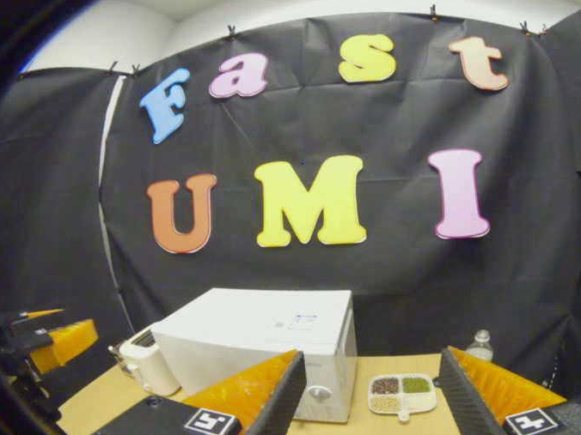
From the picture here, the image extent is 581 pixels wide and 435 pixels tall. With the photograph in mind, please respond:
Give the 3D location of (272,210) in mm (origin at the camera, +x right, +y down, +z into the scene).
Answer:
(-59, -26, 903)

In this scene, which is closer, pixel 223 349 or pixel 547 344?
pixel 223 349

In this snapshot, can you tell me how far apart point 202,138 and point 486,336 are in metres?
1.093

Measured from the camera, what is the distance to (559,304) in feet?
1.705

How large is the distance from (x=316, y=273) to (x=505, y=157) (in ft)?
2.351

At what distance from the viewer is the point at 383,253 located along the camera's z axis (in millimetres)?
771

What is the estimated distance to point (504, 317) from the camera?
62.1 cm

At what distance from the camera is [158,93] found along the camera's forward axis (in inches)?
39.93

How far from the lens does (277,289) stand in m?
0.896

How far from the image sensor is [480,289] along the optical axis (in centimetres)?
65.7

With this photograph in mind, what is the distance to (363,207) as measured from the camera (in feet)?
2.635

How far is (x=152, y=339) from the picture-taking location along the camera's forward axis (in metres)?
0.564

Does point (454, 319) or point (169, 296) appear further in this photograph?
point (169, 296)

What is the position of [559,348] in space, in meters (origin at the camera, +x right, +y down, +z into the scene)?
(0.916, 0.516, 0.507)

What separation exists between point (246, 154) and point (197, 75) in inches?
19.73

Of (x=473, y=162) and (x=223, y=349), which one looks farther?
(x=473, y=162)

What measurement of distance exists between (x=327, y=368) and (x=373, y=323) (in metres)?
0.447
